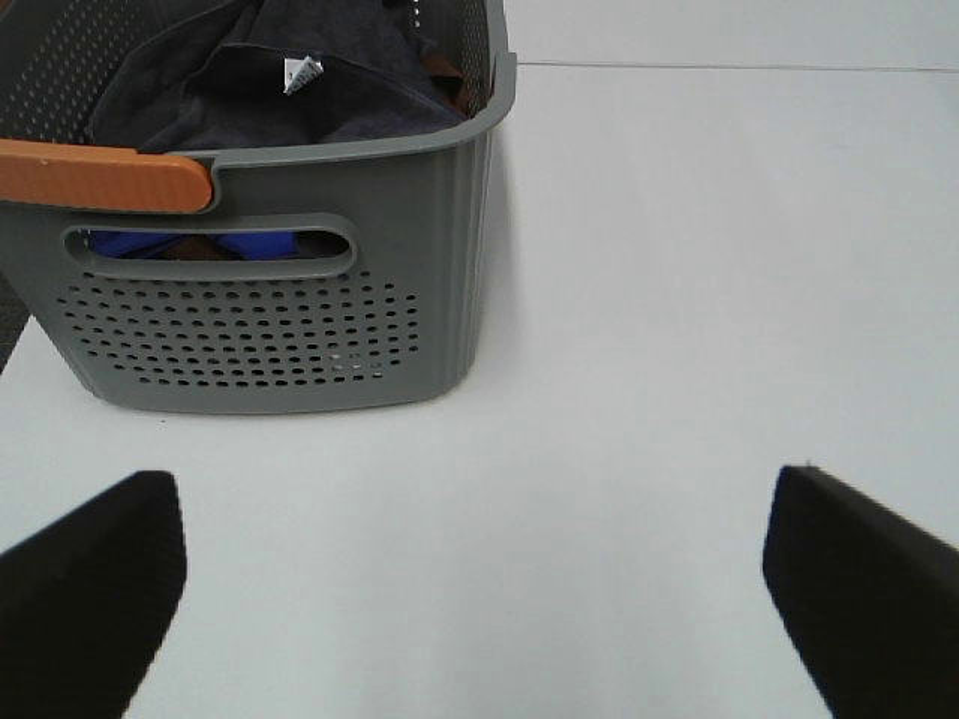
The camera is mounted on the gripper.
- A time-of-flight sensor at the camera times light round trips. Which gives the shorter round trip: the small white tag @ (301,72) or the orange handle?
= the orange handle
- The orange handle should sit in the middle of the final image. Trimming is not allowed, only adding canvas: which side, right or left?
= left
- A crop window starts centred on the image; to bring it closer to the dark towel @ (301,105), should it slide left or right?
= left
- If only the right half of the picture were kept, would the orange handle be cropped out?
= yes
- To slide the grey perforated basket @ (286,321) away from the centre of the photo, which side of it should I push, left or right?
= right
